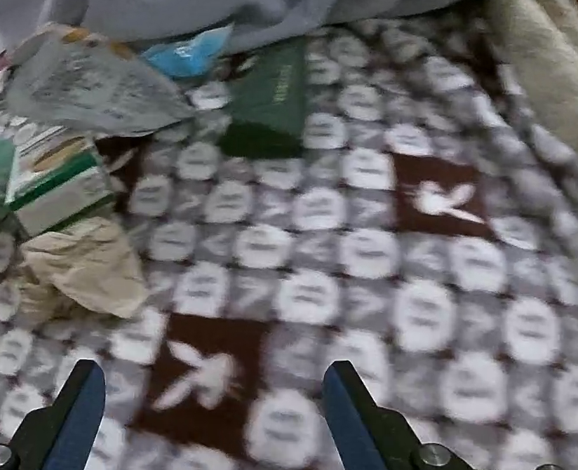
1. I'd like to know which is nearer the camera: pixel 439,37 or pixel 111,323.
It's pixel 111,323.
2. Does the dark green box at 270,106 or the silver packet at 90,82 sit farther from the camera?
The dark green box sits farther back.
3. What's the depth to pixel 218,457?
I'd estimate 137 millimetres.
